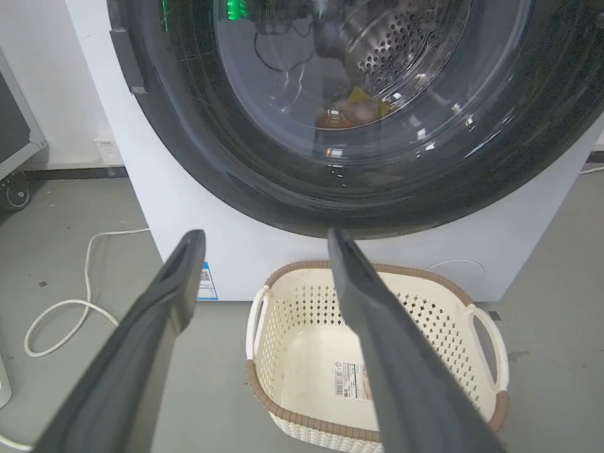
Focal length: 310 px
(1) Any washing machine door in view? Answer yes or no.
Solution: Yes
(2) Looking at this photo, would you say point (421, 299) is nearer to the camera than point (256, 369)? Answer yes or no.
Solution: No
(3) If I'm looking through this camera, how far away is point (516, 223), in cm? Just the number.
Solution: 47.6
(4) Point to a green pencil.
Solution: No green pencil visible
